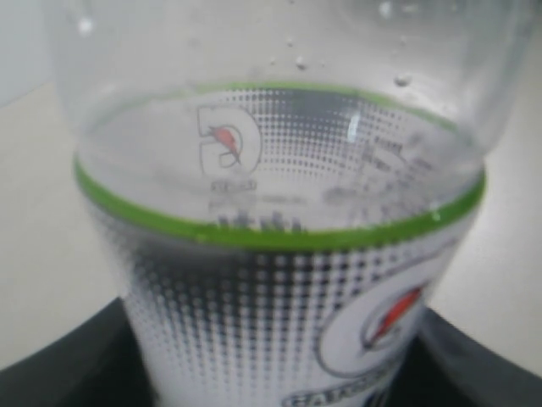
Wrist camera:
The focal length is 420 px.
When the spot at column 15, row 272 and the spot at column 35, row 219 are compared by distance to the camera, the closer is the spot at column 15, row 272.
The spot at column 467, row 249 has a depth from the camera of 0.226 m.
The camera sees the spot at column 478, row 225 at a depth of 0.241 m.
